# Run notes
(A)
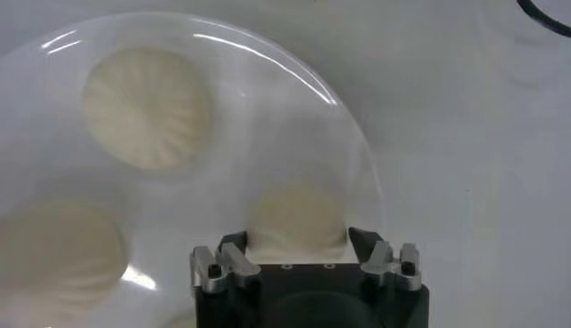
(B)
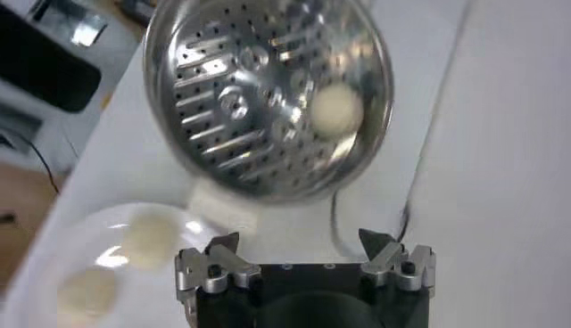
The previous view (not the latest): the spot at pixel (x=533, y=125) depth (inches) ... 11.8
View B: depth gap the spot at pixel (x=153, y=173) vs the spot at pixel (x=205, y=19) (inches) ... 4.2
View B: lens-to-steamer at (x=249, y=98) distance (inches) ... 15.6
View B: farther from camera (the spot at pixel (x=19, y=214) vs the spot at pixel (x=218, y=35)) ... spot at pixel (x=19, y=214)
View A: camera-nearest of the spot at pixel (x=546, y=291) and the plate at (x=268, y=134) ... plate at (x=268, y=134)
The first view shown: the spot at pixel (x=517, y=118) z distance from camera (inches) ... 11.6
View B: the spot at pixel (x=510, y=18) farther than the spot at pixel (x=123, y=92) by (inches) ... 5.8
